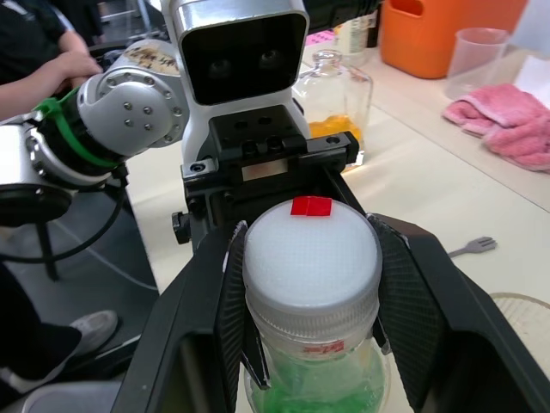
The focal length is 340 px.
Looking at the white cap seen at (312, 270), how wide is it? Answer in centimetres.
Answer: Probably around 3.4 cm.
